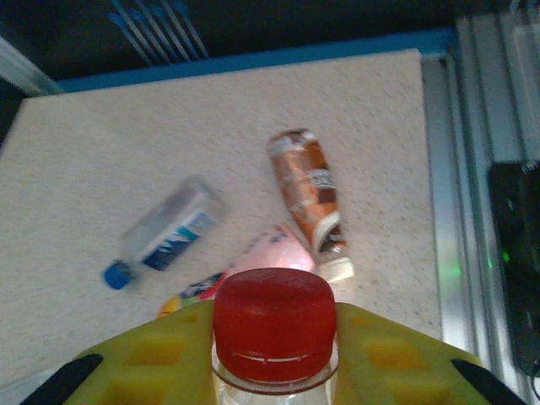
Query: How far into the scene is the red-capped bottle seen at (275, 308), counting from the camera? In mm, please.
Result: 75 mm
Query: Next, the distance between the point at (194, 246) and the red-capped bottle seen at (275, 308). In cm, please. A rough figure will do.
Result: 34 cm
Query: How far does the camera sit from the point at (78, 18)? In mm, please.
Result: 498 mm
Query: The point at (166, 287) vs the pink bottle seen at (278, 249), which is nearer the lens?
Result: The pink bottle seen at (278, 249)
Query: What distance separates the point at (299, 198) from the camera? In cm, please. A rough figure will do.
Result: 33 cm
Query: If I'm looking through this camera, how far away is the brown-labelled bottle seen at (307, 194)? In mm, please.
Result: 332 mm
